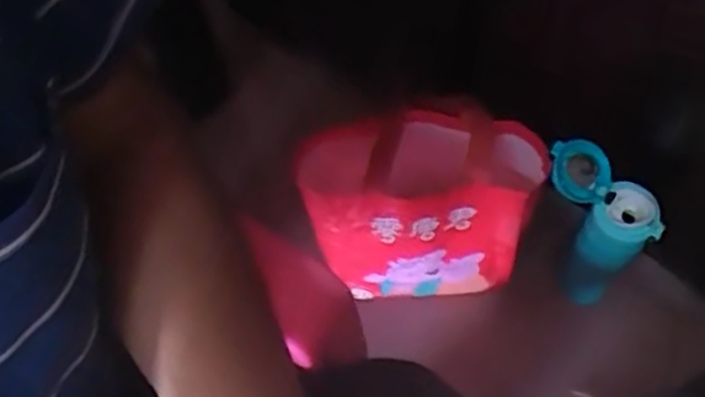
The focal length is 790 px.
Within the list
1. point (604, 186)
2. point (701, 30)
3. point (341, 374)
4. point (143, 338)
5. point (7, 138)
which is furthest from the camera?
point (604, 186)

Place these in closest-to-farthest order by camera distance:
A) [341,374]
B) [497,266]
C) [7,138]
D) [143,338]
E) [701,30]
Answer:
[7,138] → [143,338] → [341,374] → [701,30] → [497,266]

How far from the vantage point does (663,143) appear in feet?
2.678

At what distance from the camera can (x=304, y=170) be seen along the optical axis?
2.503 ft

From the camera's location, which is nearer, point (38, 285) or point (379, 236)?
point (38, 285)

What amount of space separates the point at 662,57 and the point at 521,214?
198 mm

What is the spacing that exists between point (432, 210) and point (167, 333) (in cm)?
42.1

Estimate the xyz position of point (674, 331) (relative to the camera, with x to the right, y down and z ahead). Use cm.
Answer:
(36.9, 15.2, 89.6)

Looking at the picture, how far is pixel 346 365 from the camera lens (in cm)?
47.1

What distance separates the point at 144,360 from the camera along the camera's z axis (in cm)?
38.1

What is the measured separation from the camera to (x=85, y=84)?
1.127ft

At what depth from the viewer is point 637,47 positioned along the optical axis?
734 millimetres

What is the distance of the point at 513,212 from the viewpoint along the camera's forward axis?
76.5cm

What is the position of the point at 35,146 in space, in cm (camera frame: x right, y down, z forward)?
(-11.9, -1.9, 29.7)

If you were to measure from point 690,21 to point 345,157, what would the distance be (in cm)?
33.4

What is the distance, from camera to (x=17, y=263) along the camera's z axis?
298 millimetres

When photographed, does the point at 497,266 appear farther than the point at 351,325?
Yes

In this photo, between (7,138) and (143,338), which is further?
(143,338)

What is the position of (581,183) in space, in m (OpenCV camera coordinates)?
(0.219, -0.014, 0.749)

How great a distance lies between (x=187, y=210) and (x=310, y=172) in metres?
0.384

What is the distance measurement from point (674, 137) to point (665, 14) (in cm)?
17.3

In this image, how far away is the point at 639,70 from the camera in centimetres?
76.2

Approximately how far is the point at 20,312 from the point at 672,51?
608 millimetres
